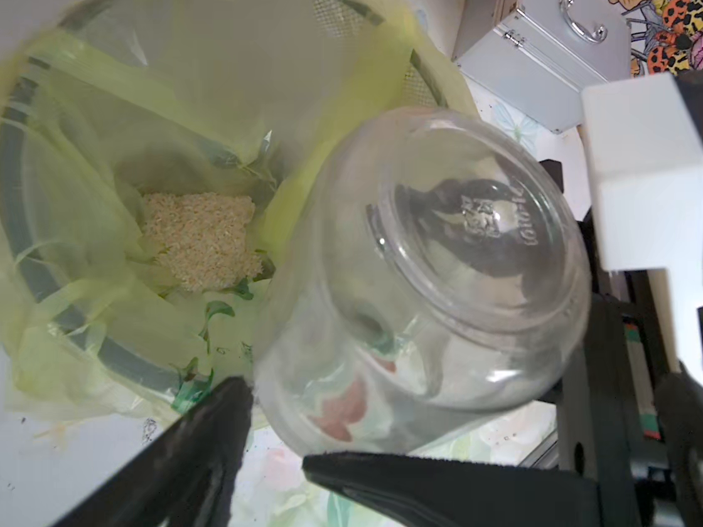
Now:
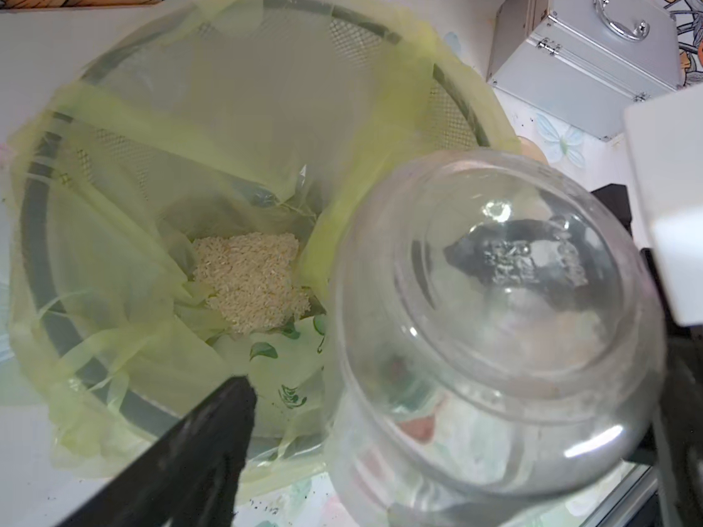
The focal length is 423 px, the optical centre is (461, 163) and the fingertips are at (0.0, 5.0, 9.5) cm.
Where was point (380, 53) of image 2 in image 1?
[360, 31]
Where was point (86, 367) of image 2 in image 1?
[63, 314]
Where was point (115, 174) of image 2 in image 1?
[82, 124]
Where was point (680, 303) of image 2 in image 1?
[610, 253]
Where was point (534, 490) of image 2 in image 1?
[475, 406]
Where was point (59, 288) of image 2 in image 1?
[35, 236]
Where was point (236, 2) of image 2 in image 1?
out of view
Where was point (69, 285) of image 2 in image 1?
[43, 233]
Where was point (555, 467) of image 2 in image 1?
[493, 388]
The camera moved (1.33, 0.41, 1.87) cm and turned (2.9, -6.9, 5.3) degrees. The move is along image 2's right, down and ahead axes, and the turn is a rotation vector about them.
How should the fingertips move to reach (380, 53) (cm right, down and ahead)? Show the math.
Match in image 1: (360, 31)
Lens distortion: small
Corrected for the turn = (360, 31) rotated by (-2.9, 6.9, -5.3) degrees = (403, 64)
Parallax in x = 403 - 380 = 23 px
Pixels from centre = 403 - 461 = -58 px
Depth = (focal length · move right - pixels from centre · move ahead) / parallax = (423 · 1.33 - (-58) · 1.87) / 23 = (562.59 - (-108.46)) / 23 = 671.05 / 23 = 29.2 cm
Right of the camera ≈ -5.6 cm
Down from the camera ≈ -7.1 cm
From the fingertips = (right, down, depth) - fingertips = (-5.6, -7.1, 29.2) - (0.0, 5.0, 9.5) = (-5.6, -12.1, 19.7) cm
Between the fingers? no
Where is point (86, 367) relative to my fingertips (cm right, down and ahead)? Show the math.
Match in image 1: (63, 314)
Lens distortion: small
Corrected for the turn = (63, 314) rotated by (-2.9, 6.9, -5.3) degrees = (158, 354)
Parallax in x = 158 - 86 = 72 px
Pixels from centre = 158 - 461 = -303 px
Depth = (focal length · move right - pixels from centre · move ahead) / parallax = (423 · 1.33 - (-303) · 1.87) / 72 = (562.59 - (-566.61)) / 72 = 1129.2 / 72 = 15.7 cm
Right of the camera ≈ -14.0 cm
Down from the camera ≈ 7.2 cm
From the fingertips = (right, down, depth) - fingertips = (-14.0, 7.2, 15.7) - (0.0, 5.0, 9.5) = (-14.0, 2.2, 6.2) cm
Between the fingers? no
